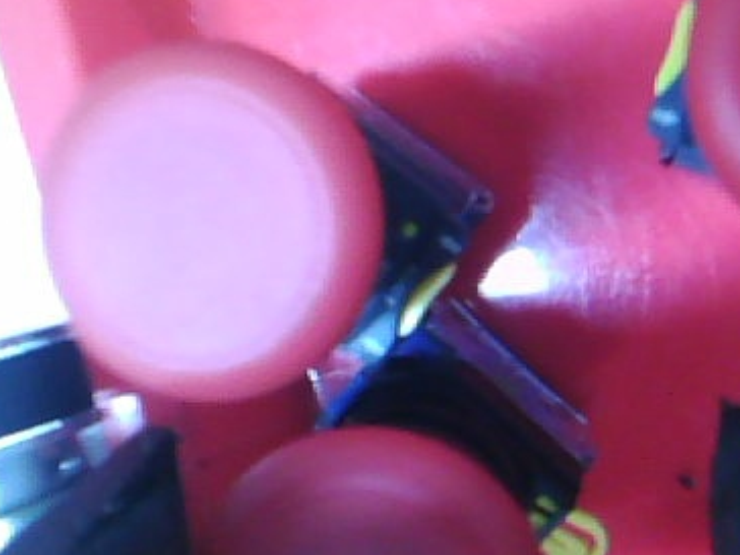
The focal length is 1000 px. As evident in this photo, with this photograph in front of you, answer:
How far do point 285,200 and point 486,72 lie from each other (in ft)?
0.266

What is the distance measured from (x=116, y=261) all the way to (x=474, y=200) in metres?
0.061

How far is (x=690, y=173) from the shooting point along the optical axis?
165mm

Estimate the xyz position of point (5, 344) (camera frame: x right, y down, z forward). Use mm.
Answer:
(-45, 8, 128)

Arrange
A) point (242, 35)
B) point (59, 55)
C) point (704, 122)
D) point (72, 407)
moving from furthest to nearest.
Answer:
1. point (242, 35)
2. point (59, 55)
3. point (72, 407)
4. point (704, 122)

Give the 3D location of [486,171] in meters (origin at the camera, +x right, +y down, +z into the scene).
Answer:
(0.020, -0.019, 0.174)

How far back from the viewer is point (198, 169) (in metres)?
0.104

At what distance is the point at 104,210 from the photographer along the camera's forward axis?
0.107 meters

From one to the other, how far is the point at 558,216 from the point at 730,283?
3.1 centimetres

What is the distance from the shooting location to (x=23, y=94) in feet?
0.531

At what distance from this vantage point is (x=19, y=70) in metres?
0.162

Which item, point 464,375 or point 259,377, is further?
point 464,375

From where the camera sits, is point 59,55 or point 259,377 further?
point 59,55

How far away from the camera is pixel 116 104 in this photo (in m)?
0.105

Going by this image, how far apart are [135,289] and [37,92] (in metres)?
0.068

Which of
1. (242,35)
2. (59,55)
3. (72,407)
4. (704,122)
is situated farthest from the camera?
(242,35)

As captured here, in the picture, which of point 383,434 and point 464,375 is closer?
point 383,434

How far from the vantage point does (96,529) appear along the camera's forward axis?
92 mm

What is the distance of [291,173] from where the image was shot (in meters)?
0.101

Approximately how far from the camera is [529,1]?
169 mm

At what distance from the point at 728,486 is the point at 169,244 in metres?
0.065

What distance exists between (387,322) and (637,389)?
0.183 ft

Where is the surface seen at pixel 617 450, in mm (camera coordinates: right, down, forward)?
(43, 30, 173)
